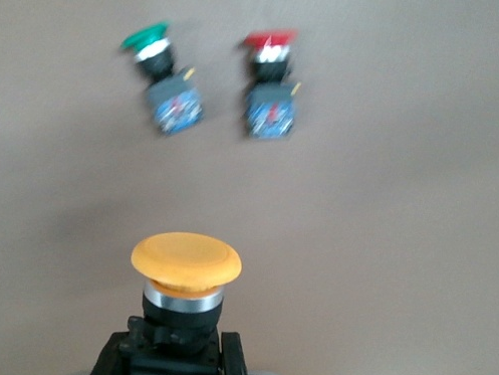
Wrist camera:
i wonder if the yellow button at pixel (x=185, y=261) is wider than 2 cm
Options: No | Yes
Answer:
Yes
